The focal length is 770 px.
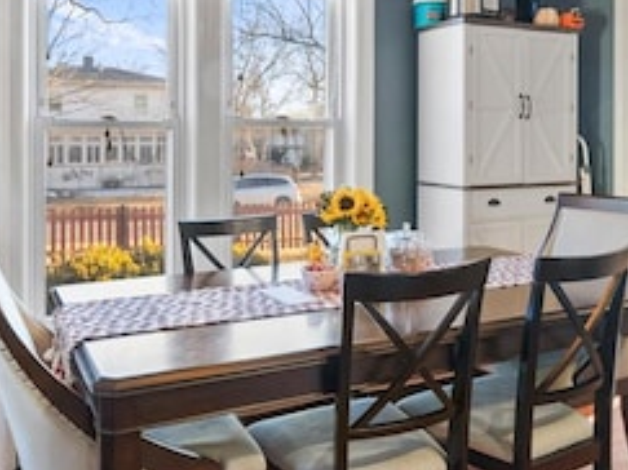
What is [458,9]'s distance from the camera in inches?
151

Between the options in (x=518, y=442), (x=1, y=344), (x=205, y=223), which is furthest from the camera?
(x=205, y=223)

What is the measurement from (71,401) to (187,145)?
77.6 inches

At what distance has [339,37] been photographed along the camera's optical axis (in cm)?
397

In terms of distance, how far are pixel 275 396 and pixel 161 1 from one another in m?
2.30

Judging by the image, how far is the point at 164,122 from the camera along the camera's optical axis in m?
3.58

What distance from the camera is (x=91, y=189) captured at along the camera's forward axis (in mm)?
3530

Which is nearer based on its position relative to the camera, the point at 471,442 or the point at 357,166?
the point at 471,442

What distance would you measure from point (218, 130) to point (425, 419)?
2028 mm

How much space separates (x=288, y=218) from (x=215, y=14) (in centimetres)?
109

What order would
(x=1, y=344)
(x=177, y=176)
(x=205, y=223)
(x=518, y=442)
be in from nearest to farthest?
(x=1, y=344) < (x=518, y=442) < (x=205, y=223) < (x=177, y=176)

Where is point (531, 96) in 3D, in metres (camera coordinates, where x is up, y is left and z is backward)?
(0.74, -1.16, -3.97)

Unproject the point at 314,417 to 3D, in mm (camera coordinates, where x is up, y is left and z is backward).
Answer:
(-515, -6, -2278)

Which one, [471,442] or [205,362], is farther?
[471,442]

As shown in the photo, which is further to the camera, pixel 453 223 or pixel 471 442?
pixel 453 223

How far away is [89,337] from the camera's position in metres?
2.02

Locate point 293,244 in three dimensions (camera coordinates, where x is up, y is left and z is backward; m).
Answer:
(-0.03, 0.10, -3.98)

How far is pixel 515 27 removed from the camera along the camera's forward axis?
153 inches

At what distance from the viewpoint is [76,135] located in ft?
11.4

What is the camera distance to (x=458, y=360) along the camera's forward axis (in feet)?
6.52

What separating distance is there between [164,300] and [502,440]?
1.07 meters

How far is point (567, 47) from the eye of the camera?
406 centimetres

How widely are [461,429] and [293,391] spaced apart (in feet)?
1.57
